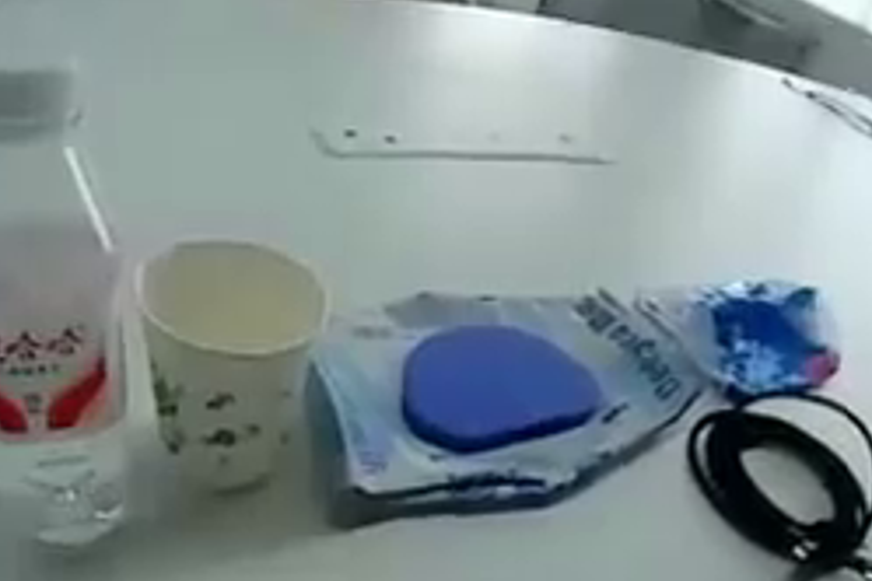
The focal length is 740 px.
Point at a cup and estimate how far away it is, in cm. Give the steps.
Location: (232, 309)
Edge pixels: (231, 243), (231, 488)
Apparent size = 488 − 243 = 245 px
Real size ≈ 9.7 cm
Depth = focal length × real size ÷ apparent size = 740 × 9.7 ÷ 245 = 29.3 cm
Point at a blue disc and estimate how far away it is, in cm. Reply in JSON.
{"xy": [481, 386], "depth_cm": 36.2}
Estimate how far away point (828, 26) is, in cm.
238.3
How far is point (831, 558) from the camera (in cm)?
32.7
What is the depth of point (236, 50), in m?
0.748
